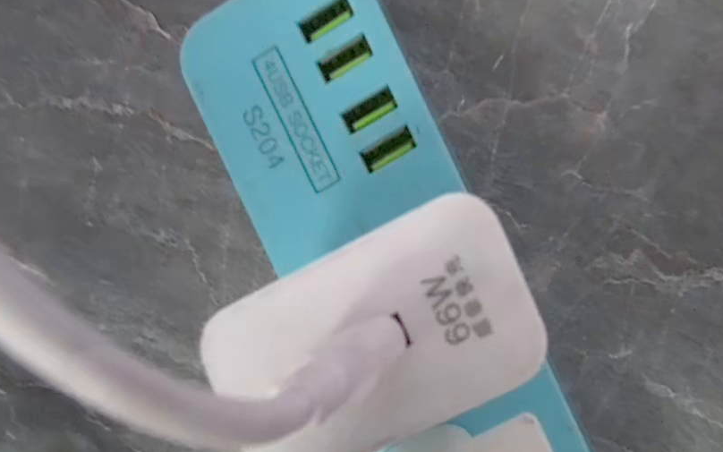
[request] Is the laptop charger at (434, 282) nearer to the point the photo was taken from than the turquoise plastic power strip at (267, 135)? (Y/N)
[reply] Y
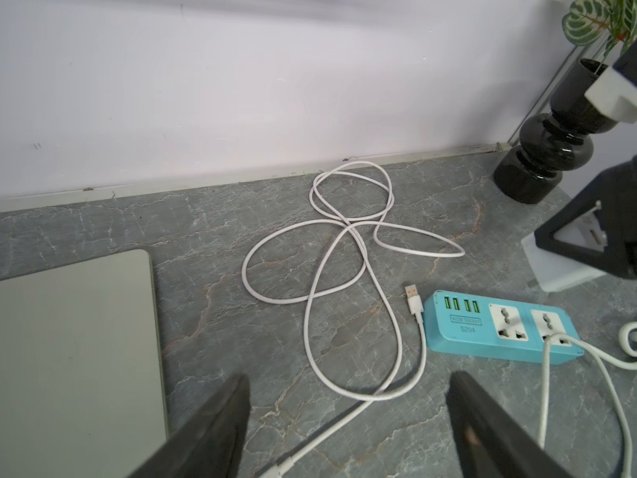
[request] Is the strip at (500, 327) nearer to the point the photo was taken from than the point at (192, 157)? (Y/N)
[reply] Y
